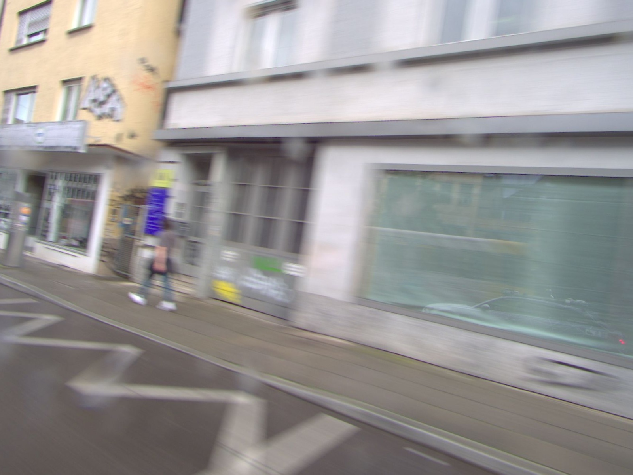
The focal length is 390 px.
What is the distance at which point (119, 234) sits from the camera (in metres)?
10.9

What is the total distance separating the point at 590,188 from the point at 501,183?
101cm

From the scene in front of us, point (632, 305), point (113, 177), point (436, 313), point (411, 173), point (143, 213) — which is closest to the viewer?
point (632, 305)

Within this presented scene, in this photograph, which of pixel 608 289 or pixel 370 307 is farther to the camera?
pixel 370 307

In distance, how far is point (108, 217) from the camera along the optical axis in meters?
10.7

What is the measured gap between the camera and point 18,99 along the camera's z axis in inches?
598

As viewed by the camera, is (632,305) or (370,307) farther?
(370,307)

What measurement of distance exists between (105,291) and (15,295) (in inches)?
56.5

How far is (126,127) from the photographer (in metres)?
10.8

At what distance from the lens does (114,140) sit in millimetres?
10719

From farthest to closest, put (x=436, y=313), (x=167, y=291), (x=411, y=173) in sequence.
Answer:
(x=167, y=291) > (x=411, y=173) > (x=436, y=313)

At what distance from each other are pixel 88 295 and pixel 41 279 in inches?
77.5

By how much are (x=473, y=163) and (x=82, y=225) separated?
12875 mm

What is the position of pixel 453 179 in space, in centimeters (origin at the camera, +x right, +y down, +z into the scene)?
(198, -80, 556)

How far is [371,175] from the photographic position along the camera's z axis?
20.4 ft

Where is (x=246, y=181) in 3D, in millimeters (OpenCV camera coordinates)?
(-1477, -1145, 8396)

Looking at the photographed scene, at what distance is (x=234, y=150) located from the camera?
27.8 feet

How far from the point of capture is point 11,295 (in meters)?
7.42

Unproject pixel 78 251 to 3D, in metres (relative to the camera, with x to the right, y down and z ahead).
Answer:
(-6.57, 0.39, 11.11)

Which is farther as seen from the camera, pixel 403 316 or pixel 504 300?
pixel 403 316

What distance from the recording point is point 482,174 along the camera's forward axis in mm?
5325

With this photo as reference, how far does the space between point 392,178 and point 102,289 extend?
6520mm

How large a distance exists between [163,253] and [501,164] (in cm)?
563
